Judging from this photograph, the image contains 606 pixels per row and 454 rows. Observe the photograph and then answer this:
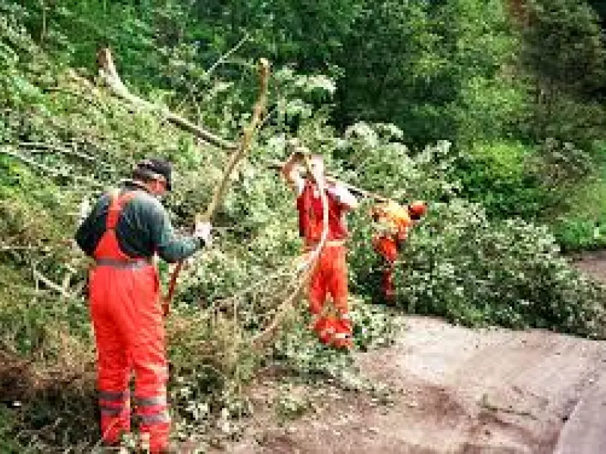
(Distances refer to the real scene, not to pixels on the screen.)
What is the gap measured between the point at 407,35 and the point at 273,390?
9640mm

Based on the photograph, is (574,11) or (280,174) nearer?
(280,174)

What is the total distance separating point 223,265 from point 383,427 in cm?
225

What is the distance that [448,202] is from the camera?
13865 millimetres

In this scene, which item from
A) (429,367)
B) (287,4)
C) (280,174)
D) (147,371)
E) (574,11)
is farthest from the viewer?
(574,11)

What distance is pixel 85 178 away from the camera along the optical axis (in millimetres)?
9901

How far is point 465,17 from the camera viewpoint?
17.5 metres

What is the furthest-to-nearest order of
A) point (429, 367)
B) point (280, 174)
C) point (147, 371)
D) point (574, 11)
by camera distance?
point (574, 11) → point (280, 174) → point (429, 367) → point (147, 371)

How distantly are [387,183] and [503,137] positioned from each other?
32.0 feet

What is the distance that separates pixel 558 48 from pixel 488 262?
997 centimetres

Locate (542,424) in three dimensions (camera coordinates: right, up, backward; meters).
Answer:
(1.97, -1.62, -8.62)

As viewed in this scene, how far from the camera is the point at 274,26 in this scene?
16.2m

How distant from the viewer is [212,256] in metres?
9.57

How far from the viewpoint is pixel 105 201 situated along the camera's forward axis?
6892 millimetres

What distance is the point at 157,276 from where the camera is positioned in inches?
272

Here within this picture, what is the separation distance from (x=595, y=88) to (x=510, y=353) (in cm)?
1242

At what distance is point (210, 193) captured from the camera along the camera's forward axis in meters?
10.4

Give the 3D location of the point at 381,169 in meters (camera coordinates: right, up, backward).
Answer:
(0.96, 0.70, -12.78)

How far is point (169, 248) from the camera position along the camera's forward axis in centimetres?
683

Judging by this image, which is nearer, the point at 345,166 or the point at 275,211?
the point at 275,211

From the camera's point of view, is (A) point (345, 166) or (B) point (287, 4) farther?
(B) point (287, 4)

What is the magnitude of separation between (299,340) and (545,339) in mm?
3461

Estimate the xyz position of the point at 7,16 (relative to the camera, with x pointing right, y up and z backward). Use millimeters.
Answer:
(-3511, 2504, -12426)
